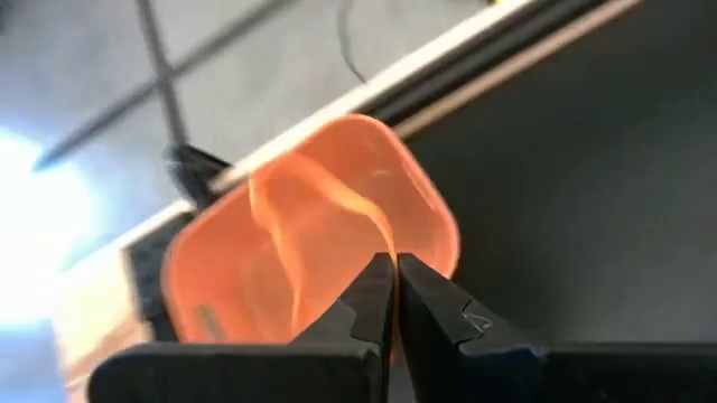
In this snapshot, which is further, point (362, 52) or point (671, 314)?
point (362, 52)

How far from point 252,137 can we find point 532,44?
122.2 centimetres

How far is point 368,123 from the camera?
19.0 centimetres

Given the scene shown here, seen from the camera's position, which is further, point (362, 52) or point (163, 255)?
point (362, 52)

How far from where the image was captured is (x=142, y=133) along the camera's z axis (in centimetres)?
153.4

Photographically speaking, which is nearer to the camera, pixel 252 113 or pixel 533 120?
pixel 533 120

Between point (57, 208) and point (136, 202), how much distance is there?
49.8cm

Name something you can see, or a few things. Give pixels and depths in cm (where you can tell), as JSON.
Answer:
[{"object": "orange rubber band", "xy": [337, 217]}, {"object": "orange basket", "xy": [241, 286], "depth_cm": 24.9}]

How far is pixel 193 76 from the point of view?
1.493 meters

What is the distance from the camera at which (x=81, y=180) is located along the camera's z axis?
1614mm

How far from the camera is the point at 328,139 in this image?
20.4 centimetres

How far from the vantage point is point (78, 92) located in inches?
68.44

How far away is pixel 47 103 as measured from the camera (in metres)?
1.808

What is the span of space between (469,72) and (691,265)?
0.514ft

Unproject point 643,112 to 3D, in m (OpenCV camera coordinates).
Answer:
(0.157, -0.052, 0.200)

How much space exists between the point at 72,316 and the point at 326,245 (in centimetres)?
25.0

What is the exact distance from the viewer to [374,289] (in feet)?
0.261

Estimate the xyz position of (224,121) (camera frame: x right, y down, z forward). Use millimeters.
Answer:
(-526, -321, 1387)
